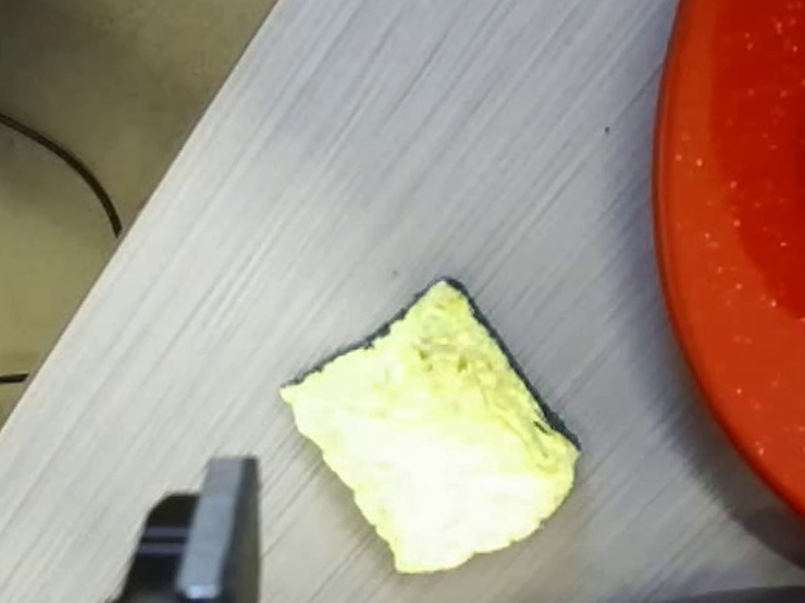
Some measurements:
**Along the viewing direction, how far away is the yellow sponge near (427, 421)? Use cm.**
27.7 cm

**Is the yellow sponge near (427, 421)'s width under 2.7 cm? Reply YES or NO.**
NO

